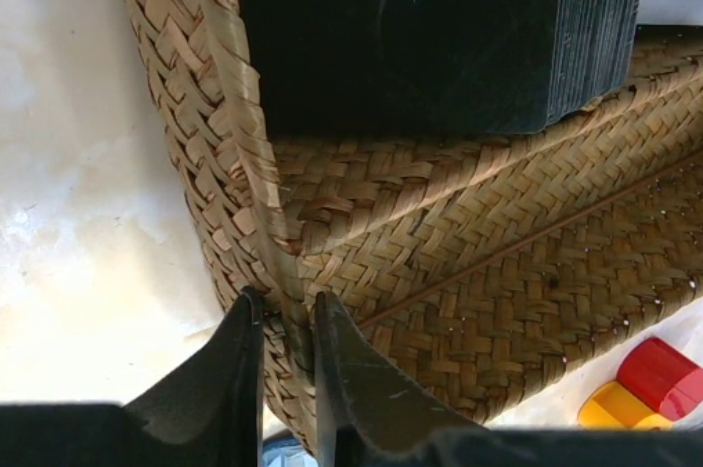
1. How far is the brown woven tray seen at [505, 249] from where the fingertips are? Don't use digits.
Twelve centimetres.
